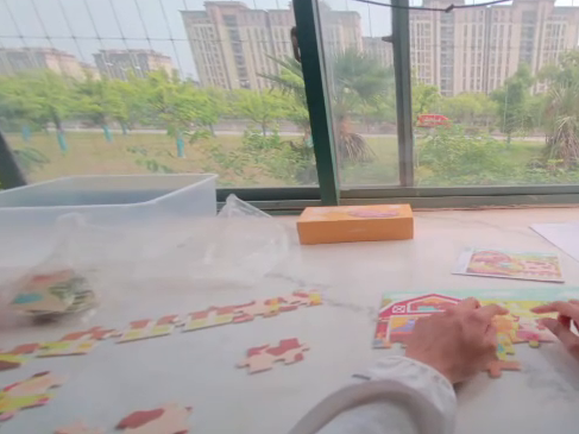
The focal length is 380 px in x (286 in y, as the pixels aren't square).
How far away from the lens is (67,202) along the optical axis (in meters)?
1.029

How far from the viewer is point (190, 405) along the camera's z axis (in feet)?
1.354

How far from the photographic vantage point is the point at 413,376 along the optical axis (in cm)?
30.9

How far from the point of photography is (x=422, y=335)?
14.26 inches

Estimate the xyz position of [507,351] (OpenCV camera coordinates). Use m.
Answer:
(0.228, 0.202, 0.365)

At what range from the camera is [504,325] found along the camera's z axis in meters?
0.406

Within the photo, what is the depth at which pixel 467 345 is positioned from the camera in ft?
1.096

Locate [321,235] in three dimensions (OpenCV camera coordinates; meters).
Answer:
(0.062, 0.049, 0.775)

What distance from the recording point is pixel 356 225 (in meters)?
0.759

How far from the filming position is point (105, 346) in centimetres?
55.9

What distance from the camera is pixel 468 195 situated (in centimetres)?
92.7

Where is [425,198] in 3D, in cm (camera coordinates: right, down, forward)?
(33.8, -6.5, 94.3)
